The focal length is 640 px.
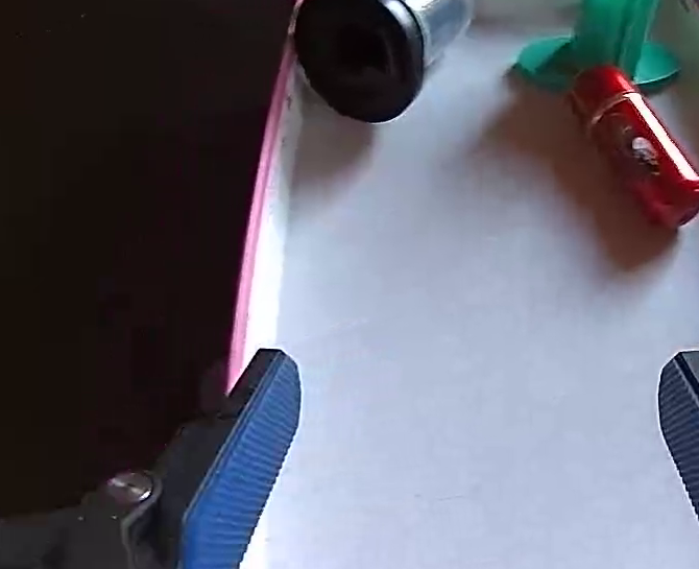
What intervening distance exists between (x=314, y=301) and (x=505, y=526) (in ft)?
0.31

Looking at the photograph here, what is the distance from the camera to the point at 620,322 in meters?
0.20

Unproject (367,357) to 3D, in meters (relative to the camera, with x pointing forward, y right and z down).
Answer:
(0.201, 0.005, 0.023)

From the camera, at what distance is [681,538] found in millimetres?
159

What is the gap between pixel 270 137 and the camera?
21.5cm

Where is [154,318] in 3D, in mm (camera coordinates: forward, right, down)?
(234, -73, 14)

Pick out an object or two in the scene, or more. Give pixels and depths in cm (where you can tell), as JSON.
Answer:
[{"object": "red tube", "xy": [633, 148], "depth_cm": 21.4}, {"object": "black-and-clear cup", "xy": [377, 42]}, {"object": "pink-rimmed white tray", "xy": [261, 211], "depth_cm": 20.1}, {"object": "green stand", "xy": [612, 28], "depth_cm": 22.8}]

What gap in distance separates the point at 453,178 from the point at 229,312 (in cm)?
9.7

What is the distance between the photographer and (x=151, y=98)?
304mm

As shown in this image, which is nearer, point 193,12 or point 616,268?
point 616,268

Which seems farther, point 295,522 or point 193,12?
point 193,12

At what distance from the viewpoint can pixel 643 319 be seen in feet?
0.65

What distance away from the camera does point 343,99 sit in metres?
0.25

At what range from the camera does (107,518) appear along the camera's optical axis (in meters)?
0.08

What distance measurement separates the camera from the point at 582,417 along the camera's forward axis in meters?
0.18

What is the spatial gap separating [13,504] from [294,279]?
134 millimetres

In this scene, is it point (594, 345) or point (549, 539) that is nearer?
point (549, 539)

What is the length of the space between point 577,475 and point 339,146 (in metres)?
0.15
